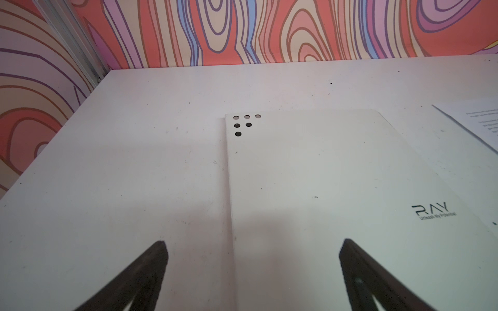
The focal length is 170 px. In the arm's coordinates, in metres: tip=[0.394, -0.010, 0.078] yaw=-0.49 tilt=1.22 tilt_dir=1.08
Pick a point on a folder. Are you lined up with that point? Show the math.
Folder: pixel (323, 175)
Going straight down, the gripper lands at: (248, 277)
Error right in the image: about 0.084 m
Error up in the image: about 0.087 m
Image right, in the arm's axes = (cos(yaw), sin(yaw)) = (cos(-0.49), sin(-0.49)) = (0.882, -0.471)
Image up, in the arm's axes = (-sin(yaw), cos(yaw)) = (0.471, 0.882)
Move = error right * image right + error up * image up = 0.084 * (0.882, -0.471) + 0.087 * (0.471, 0.882) = (0.115, 0.037) m
Target = tip + move = (0.394, -0.010) + (0.115, 0.037) = (0.509, 0.027) m
Distance to move = sqrt(0.115^2 + 0.037^2) = 0.121 m
Lined up (within 0.02 m)? 0.121 >= 0.02, so no
